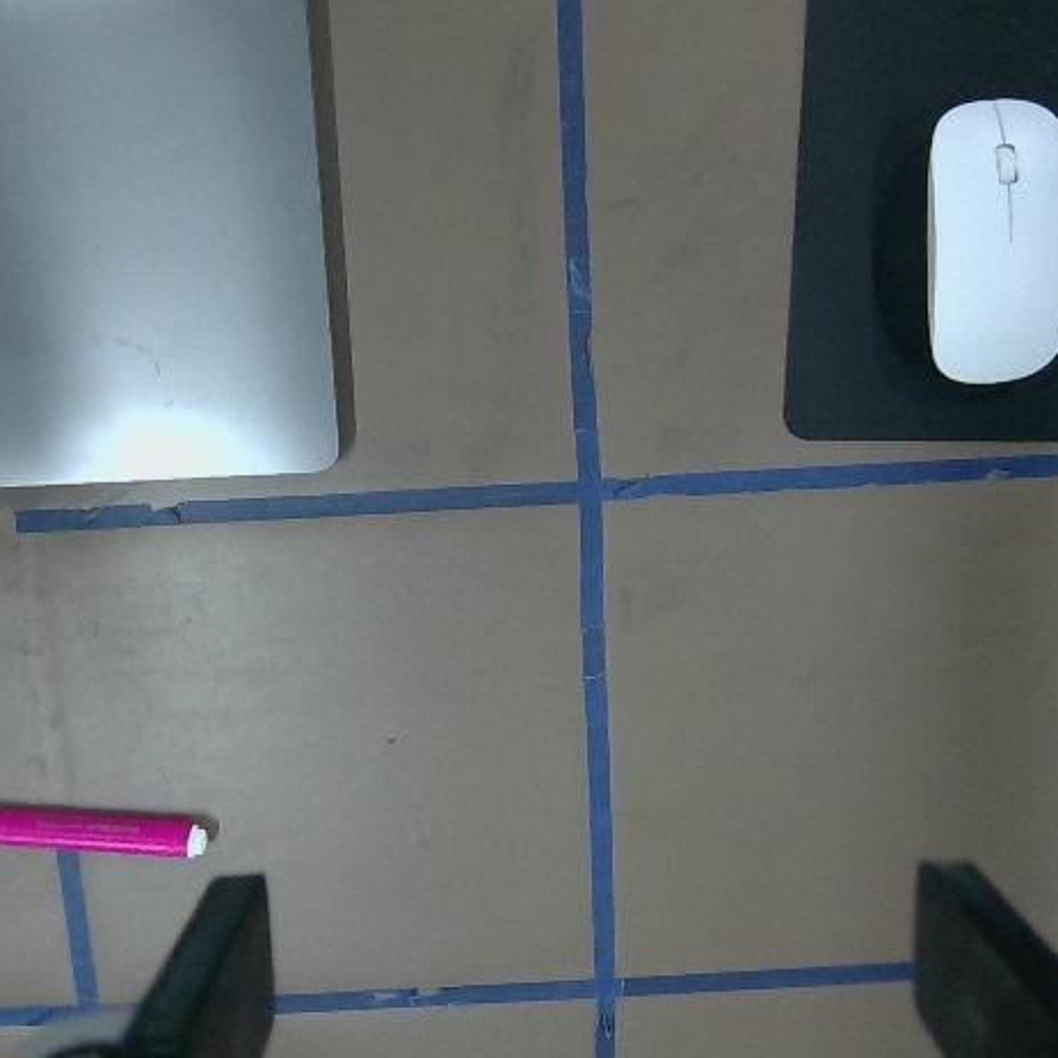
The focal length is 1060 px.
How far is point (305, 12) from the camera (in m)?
0.422
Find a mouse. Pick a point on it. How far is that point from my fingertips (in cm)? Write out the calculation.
Where the fingertips would meet: at (585, 892), depth ≈ 16.0 cm
Mouse: at (1002, 245), depth ≈ 42.0 cm
Ahead = object depth - fingertip depth = 42.0 - 16.0 = 26.0 cm
Right of the fingertips ≈ 18.4 cm
Down from the fingertips ≈ -16.2 cm
Total distance = √(ahead² + right² + down²) = √(26.0² + 18.4² + (-16.2)²) = 35.7 cm
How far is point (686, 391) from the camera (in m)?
0.456
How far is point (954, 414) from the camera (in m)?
0.459
